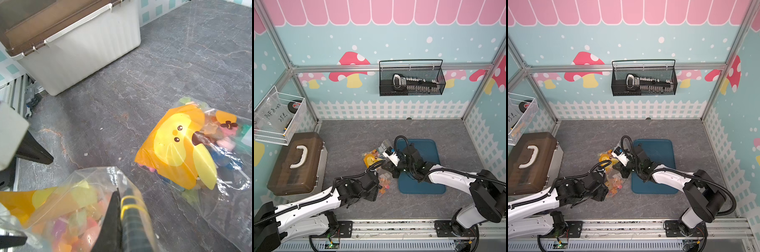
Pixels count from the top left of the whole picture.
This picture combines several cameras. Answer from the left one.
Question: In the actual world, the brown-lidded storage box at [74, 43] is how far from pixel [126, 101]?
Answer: about 18.1 centimeters

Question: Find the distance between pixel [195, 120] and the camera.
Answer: about 22.0 centimeters

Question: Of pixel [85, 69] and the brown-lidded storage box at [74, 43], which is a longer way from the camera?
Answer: pixel [85, 69]

